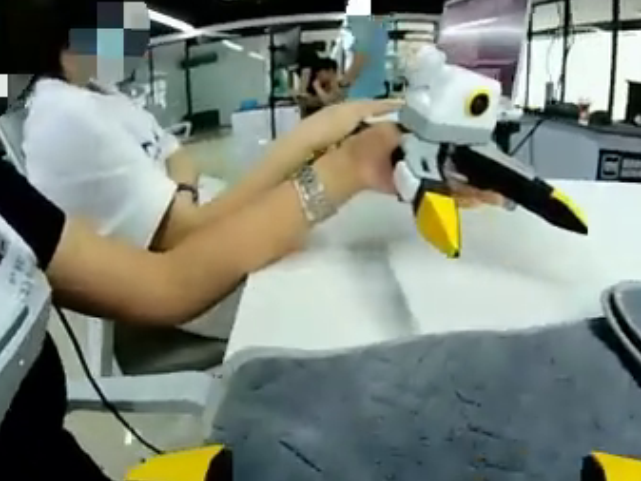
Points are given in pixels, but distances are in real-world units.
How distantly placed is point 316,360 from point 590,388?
0.556ft

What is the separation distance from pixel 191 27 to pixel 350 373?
672.9 cm

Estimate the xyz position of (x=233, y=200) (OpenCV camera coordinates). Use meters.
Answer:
(-0.131, -0.060, 0.585)

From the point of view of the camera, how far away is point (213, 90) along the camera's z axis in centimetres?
580.1

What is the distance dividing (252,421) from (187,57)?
663.6 cm

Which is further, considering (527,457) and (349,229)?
(349,229)

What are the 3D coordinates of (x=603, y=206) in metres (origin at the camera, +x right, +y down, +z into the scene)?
(0.444, -0.064, 0.522)

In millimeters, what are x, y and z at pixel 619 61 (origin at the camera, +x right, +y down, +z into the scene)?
(2997, -2008, 3057)

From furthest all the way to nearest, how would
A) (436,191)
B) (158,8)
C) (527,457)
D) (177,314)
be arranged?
(158,8), (177,314), (436,191), (527,457)

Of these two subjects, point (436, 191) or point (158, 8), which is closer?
point (436, 191)

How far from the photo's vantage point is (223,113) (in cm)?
588.4

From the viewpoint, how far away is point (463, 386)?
0.21 metres

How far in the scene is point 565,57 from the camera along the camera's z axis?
3998 millimetres

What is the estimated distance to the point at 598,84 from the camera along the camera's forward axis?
136.45 inches

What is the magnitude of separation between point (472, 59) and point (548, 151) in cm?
191.4

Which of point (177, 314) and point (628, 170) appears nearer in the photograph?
point (177, 314)

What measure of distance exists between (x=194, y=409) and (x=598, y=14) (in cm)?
508.2

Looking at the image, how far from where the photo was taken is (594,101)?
3.58 m

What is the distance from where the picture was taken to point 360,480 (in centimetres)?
15.0

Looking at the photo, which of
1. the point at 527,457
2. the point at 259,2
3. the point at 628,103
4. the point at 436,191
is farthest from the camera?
the point at 259,2

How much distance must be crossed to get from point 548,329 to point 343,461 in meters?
0.18

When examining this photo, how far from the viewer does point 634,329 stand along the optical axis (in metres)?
0.19

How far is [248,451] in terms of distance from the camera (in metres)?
0.17
